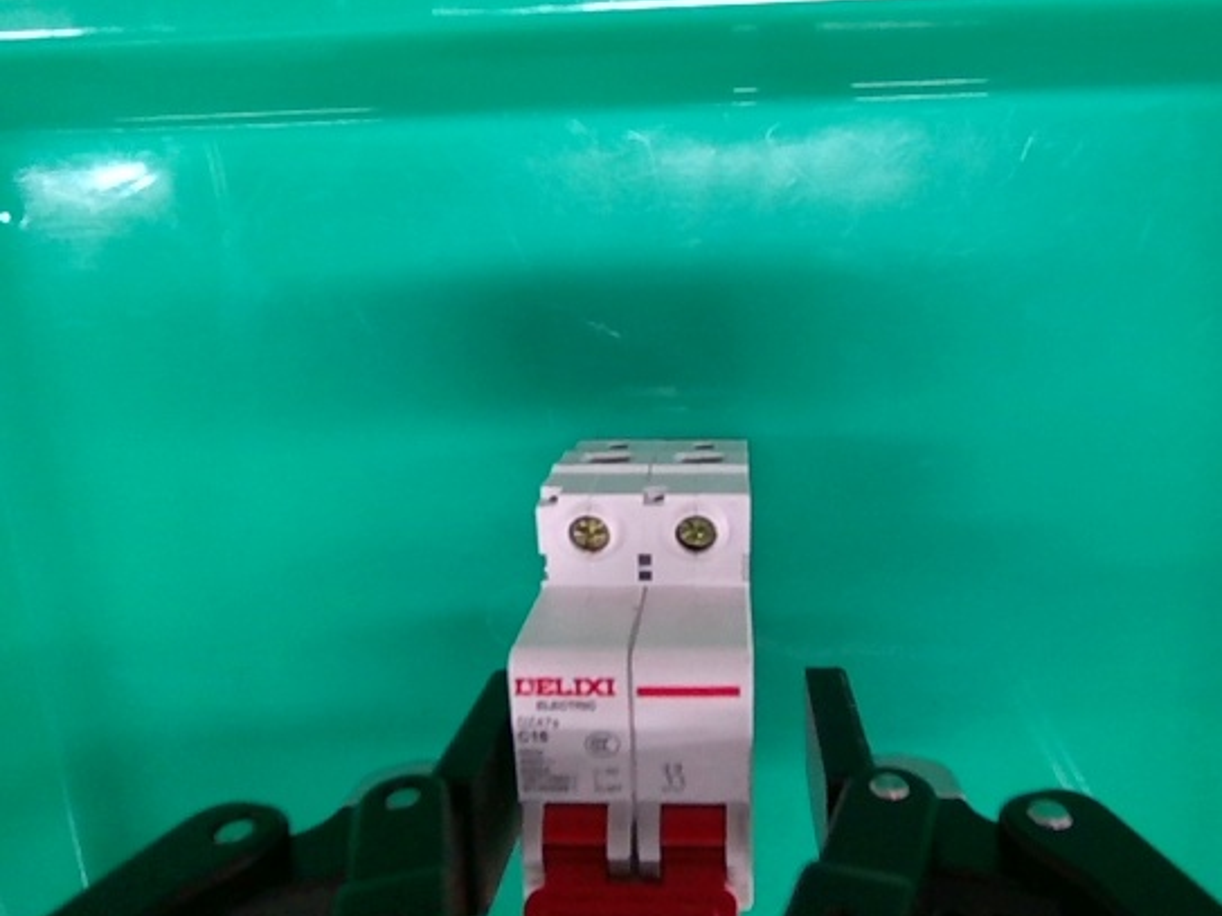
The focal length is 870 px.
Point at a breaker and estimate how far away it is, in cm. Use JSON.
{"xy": [633, 656], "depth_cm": 12.9}
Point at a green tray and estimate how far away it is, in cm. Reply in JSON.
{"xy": [1031, 223], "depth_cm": 17.5}
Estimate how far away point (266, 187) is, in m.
0.17
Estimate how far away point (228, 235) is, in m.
0.18
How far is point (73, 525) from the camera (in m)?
0.19
